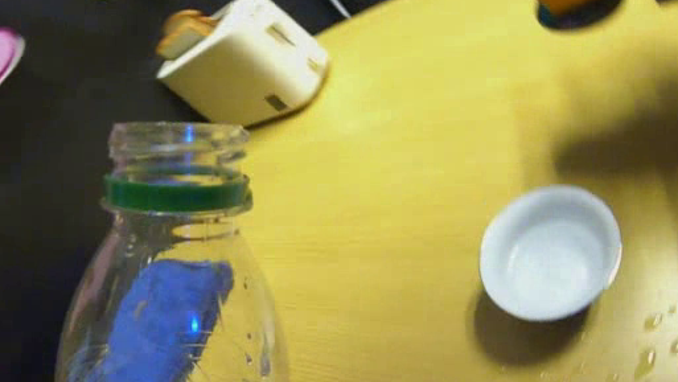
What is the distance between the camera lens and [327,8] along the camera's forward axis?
28.96 inches

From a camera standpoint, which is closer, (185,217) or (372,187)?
(185,217)

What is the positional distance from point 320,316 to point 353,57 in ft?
1.331

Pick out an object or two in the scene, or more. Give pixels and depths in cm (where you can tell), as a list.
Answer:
- water bottle [169,353]
- white teacup [550,251]
- wooden table [420,115]: 40.3 cm

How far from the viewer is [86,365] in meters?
0.070

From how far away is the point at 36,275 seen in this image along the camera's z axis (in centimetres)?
34.0

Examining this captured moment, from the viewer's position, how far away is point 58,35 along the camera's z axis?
382mm

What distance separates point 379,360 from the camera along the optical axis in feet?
0.831

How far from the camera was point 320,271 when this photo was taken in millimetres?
337

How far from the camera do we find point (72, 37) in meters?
0.396

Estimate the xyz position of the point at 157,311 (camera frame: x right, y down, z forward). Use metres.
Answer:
(-0.034, 0.027, 0.075)

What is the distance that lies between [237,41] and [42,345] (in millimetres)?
445

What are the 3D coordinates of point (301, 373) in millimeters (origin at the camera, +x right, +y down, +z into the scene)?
(-17, 144, 274)

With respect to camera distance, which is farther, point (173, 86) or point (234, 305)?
point (173, 86)

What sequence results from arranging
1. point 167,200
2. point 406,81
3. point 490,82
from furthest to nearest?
point 406,81 > point 490,82 > point 167,200

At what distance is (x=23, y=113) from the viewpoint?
345 mm

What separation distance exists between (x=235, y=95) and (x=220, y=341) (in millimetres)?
483

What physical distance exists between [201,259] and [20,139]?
0.401 meters
